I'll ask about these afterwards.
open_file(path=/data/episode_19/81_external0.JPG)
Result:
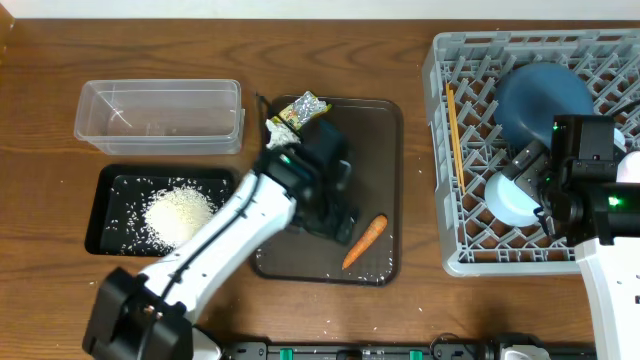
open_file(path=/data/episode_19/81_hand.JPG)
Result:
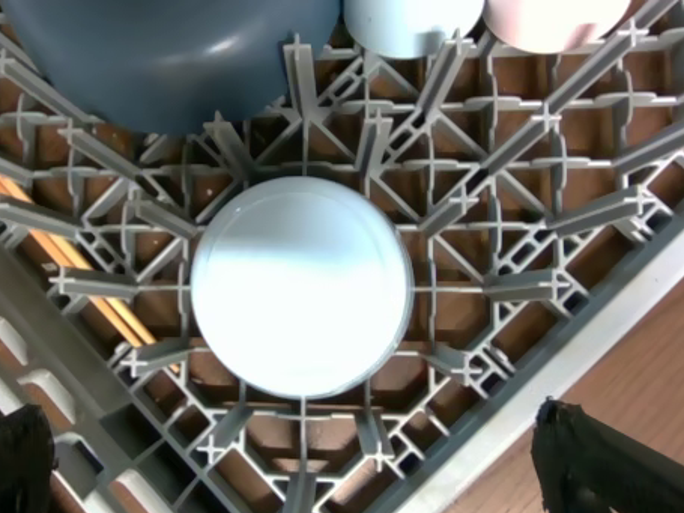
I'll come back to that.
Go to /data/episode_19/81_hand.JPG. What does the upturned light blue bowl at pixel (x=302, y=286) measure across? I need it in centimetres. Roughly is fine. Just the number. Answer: 10
